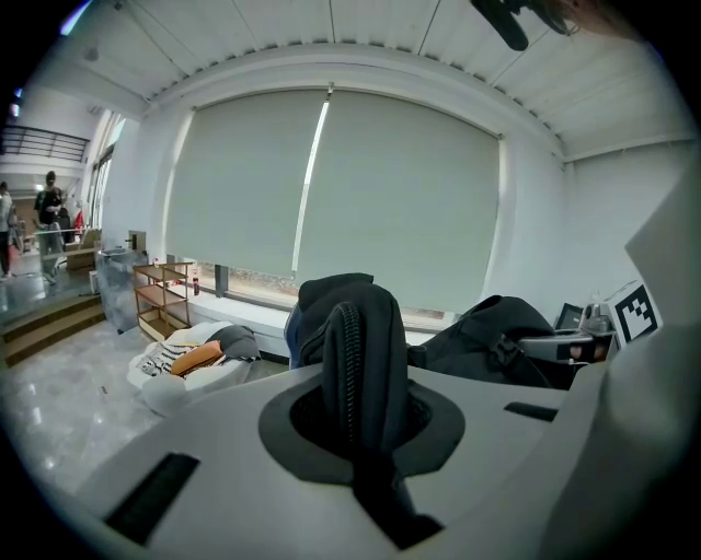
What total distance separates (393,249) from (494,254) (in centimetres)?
102.8

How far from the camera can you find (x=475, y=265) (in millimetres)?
1307

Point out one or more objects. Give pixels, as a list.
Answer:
- bag (492, 340)

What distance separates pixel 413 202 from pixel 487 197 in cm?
78.7

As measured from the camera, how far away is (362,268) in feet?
4.292

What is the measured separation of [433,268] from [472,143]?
4.235ft

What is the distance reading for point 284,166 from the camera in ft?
3.745

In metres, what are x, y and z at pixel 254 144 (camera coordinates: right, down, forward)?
(-0.849, -1.184, 1.088)

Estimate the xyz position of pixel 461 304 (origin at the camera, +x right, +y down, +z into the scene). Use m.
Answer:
(1.036, 0.240, 1.379)

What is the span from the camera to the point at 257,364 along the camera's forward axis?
1.209 metres

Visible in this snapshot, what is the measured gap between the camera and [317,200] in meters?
1.204

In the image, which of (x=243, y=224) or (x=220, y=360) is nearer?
(x=220, y=360)

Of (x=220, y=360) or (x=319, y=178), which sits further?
(x=319, y=178)

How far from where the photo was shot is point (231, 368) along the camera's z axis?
0.727 metres

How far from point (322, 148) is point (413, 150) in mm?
746

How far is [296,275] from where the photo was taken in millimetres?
1317

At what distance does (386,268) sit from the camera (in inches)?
51.54
